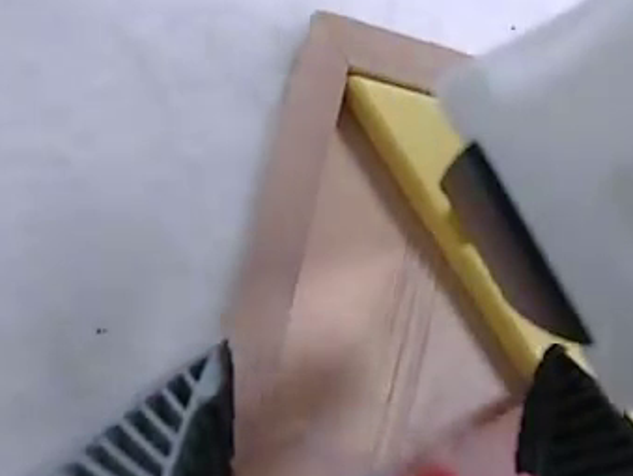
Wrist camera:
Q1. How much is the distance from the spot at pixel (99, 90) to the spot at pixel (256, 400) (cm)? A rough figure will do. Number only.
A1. 6

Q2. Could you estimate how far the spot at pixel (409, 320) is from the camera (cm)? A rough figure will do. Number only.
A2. 16

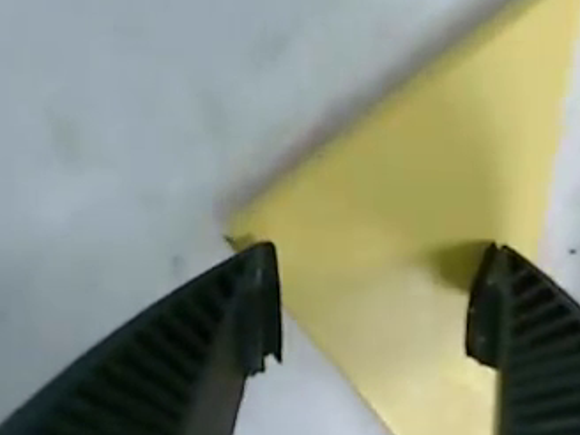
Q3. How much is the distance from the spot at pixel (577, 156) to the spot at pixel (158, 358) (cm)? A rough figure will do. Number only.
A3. 8

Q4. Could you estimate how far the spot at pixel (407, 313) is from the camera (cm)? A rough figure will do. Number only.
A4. 14

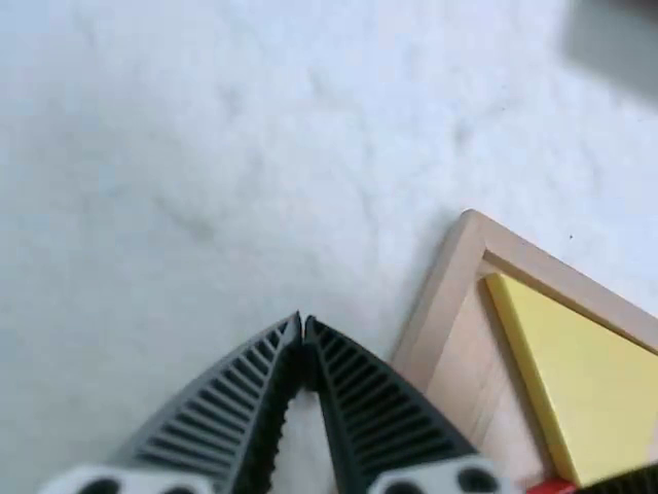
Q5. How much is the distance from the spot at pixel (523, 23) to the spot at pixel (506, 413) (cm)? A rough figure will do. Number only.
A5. 14

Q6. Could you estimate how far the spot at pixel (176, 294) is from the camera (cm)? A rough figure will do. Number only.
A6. 13

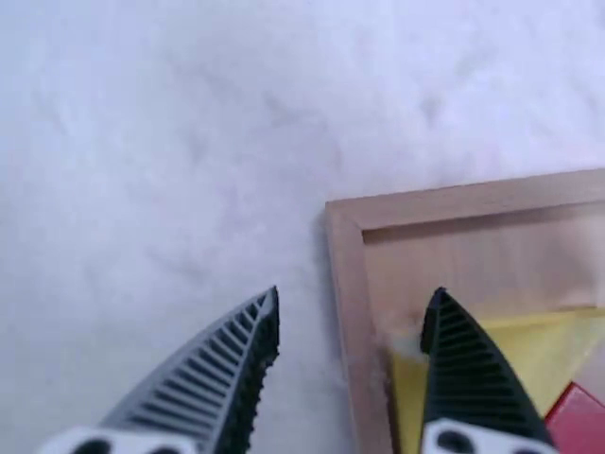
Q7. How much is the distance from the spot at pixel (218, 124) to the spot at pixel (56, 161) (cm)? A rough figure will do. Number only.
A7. 5

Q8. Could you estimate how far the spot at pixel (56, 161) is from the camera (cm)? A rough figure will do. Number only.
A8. 13

